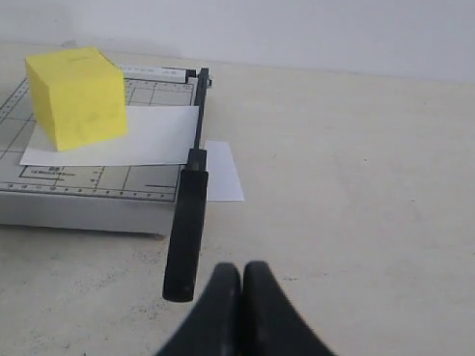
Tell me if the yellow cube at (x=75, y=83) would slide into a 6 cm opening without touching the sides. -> no
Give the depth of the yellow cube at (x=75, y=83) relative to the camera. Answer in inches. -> 14.7 in
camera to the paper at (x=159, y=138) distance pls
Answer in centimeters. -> 42.9 cm
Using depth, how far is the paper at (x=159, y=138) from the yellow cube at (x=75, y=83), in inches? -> 3.5 in
